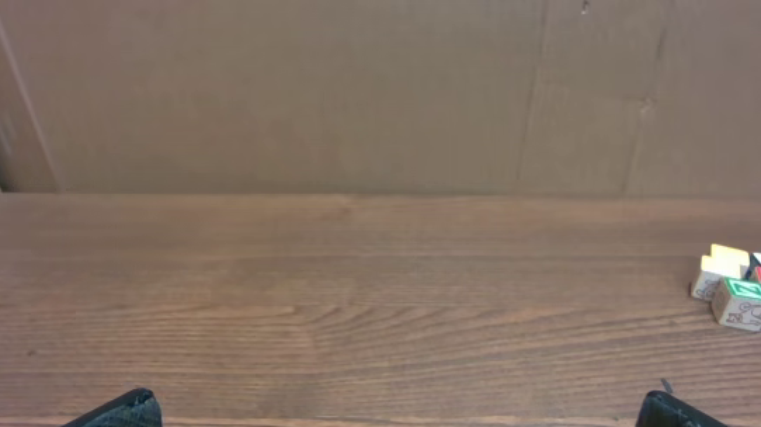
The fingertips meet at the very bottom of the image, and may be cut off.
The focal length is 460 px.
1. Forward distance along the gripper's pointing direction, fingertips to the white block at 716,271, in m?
about 0.282 m
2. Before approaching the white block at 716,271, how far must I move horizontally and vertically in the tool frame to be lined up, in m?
0.286 m to the right and 0.117 m down
